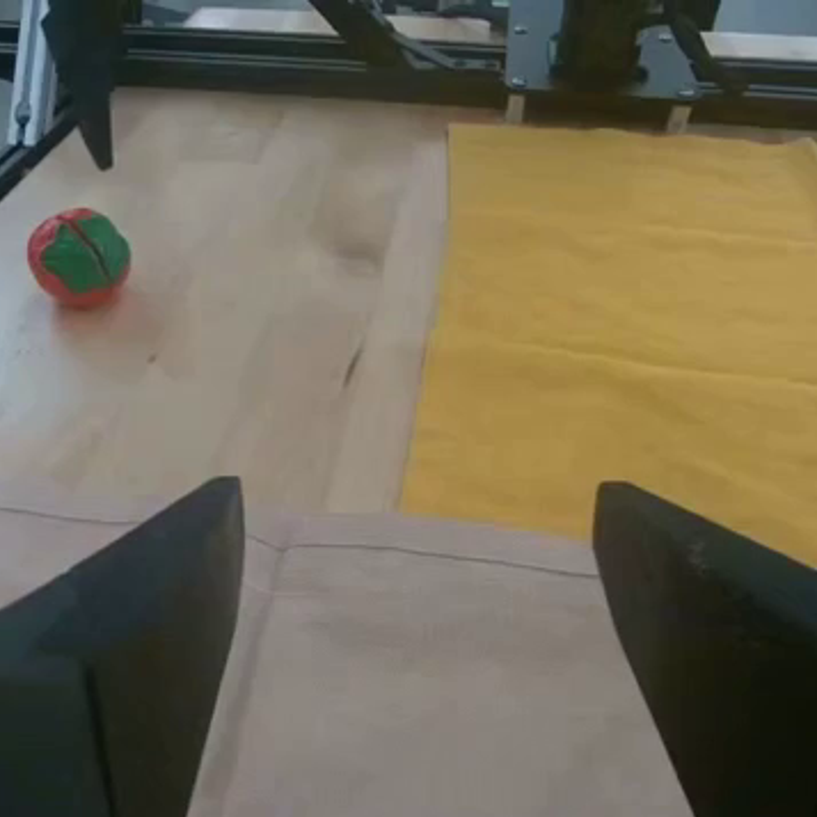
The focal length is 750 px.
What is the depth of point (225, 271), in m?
0.38
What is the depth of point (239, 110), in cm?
51.1
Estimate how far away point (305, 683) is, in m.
0.23
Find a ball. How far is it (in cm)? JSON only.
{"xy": [76, 243], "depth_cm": 32.9}
